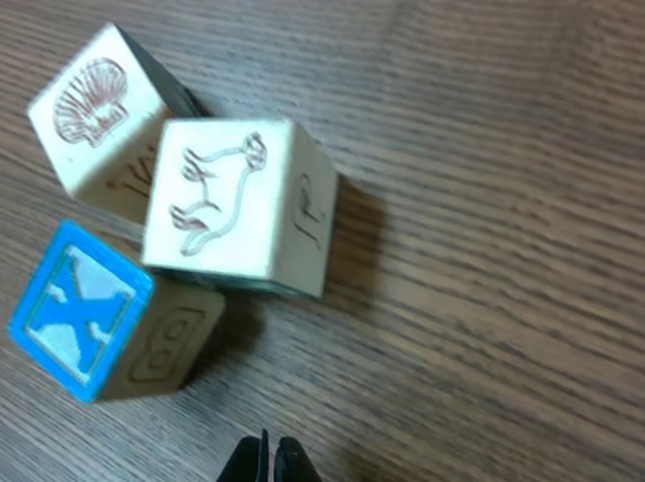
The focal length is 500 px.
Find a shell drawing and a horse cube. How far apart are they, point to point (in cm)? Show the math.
Shell drawing: at (92, 113), depth ~ 11.1 cm
Horse cube: at (242, 201), depth ~ 9.4 cm
Difference in the image plane ~ 4.1 cm
Depth difference = 11.1 - 9.4 = 1.7 cm
Total distance = sqrt(difference in the image plane**2 + depth difference**2) = sqrt(4.1**2 + 1.7**2) = 4.4 cm
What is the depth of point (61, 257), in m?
0.11
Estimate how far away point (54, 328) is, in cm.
10.6
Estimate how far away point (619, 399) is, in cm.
9.1
